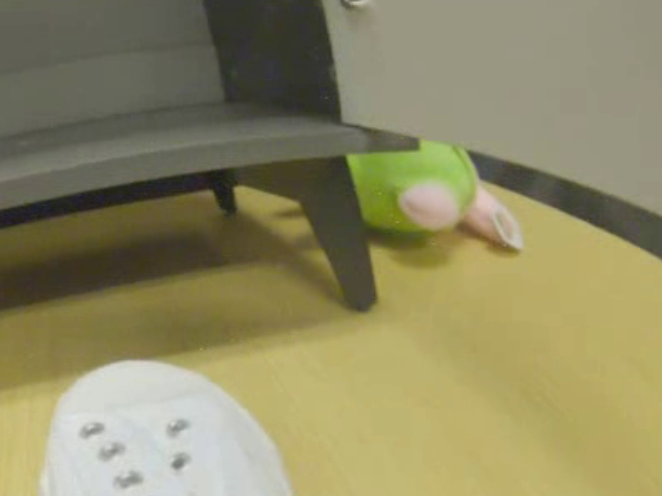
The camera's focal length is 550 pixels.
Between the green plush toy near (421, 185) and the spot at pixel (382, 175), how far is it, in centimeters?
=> 3.6cm
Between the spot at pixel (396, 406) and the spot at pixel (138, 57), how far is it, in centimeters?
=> 40.4cm
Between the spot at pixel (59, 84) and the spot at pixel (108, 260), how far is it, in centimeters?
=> 19.5cm
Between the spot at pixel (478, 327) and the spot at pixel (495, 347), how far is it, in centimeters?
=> 2.6cm
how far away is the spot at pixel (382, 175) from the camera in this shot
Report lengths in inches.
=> 18.5in
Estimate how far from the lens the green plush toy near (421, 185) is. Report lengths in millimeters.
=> 453mm
